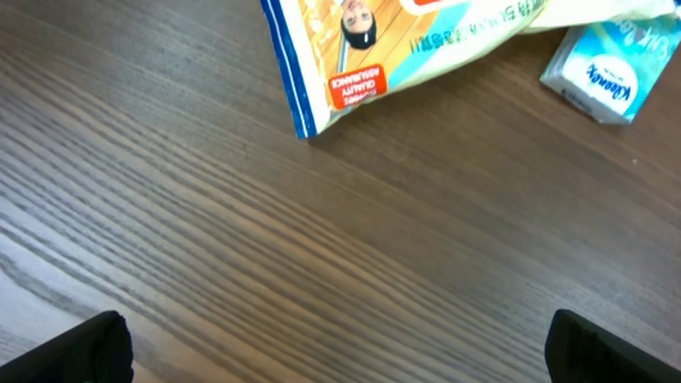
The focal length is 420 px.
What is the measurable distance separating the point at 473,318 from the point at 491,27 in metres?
0.174

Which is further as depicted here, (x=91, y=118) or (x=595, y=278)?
(x=595, y=278)

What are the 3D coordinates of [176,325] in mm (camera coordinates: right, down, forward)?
(-100, 82, 254)

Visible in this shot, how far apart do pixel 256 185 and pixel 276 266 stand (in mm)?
51

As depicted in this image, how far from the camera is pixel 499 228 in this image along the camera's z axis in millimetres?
262

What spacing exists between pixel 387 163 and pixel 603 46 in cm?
13.4

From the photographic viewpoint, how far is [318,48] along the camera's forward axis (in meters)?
0.205

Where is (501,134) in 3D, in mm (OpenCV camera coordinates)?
(99, -35, 255)

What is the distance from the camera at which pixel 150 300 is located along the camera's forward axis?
0.824 ft

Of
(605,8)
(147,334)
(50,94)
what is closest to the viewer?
(605,8)

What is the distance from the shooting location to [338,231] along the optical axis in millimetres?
254

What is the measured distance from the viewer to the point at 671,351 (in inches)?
11.08

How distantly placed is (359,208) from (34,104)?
195mm

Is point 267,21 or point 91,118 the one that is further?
point 91,118

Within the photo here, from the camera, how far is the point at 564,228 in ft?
0.869

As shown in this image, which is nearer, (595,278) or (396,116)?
(396,116)

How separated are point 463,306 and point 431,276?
2.9cm

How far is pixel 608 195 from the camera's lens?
0.868 feet

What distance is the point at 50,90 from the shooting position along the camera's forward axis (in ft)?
0.762

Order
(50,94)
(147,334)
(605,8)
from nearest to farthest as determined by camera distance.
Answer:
(605,8)
(50,94)
(147,334)

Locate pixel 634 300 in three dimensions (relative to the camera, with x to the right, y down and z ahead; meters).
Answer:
(0.194, 0.072, 0.275)

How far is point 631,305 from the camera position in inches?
10.83

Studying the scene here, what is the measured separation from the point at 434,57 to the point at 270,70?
93mm
